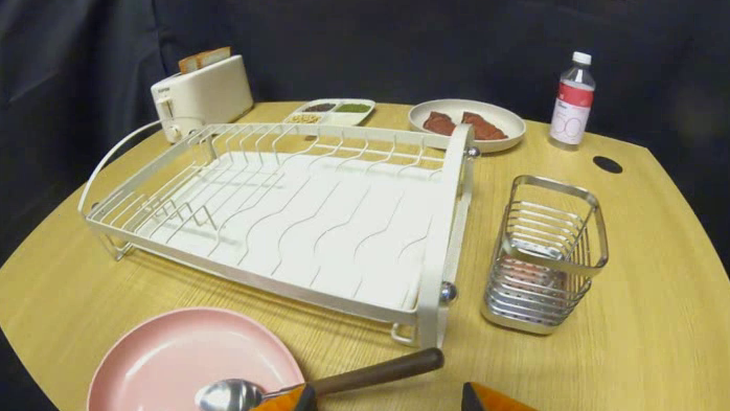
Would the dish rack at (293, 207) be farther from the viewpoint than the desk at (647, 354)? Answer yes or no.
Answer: Yes.
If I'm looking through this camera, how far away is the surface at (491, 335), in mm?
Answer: It's 228 millimeters away.
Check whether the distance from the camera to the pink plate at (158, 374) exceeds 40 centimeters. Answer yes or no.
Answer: No.
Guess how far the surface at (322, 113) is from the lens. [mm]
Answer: That's 621 millimeters.
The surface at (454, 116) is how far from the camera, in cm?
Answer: Estimated at 59.0 centimeters.
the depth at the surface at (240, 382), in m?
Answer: The depth is 0.188 meters.
